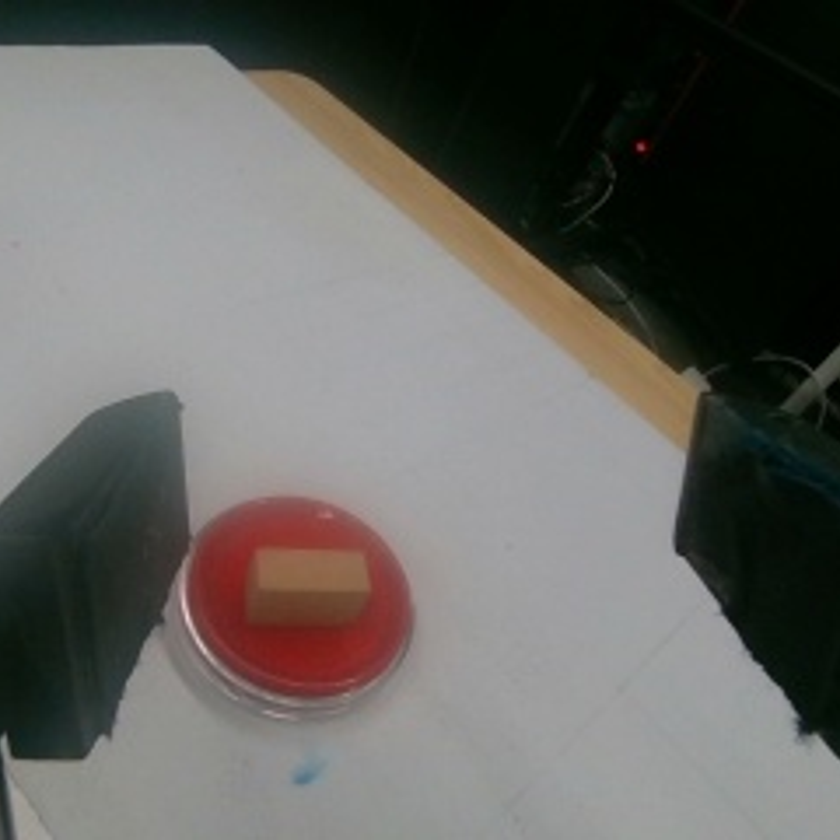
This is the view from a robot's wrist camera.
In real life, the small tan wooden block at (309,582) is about 0.04 m long.
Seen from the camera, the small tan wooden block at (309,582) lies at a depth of 0.23 m.
